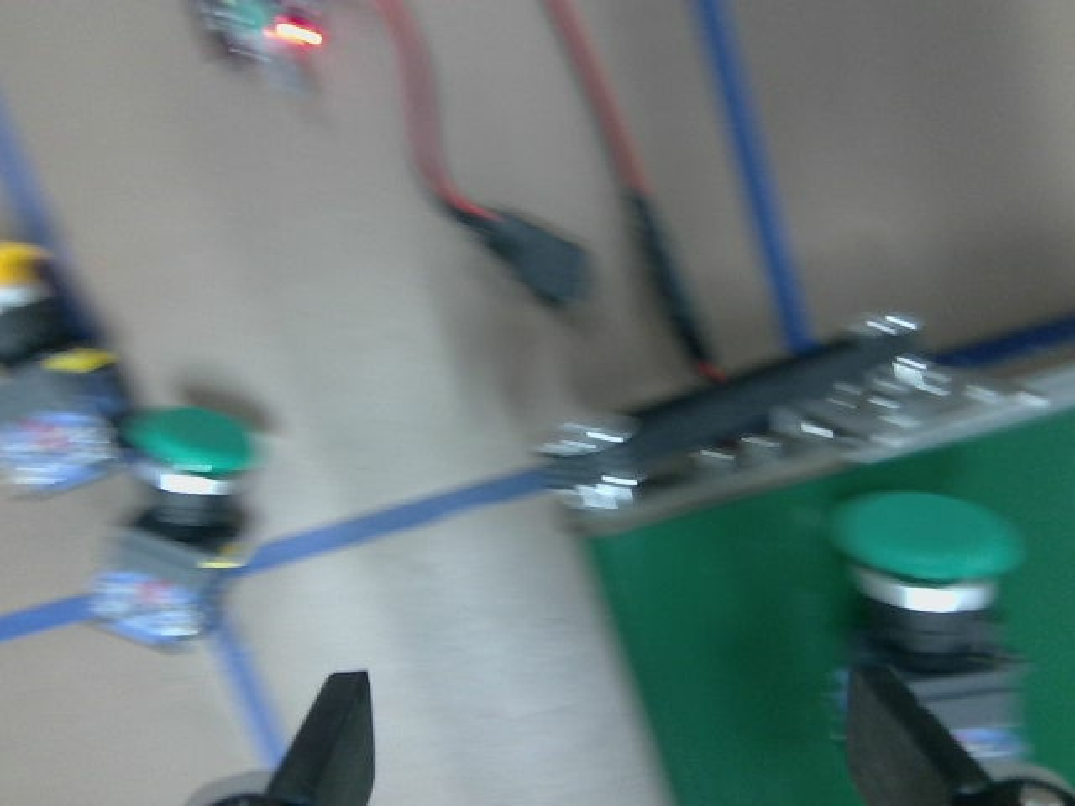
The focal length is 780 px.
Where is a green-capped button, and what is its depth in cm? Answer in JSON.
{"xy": [912, 536], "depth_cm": 21.1}
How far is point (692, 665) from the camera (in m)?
0.224
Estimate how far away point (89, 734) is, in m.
0.306
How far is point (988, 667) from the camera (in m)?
0.211
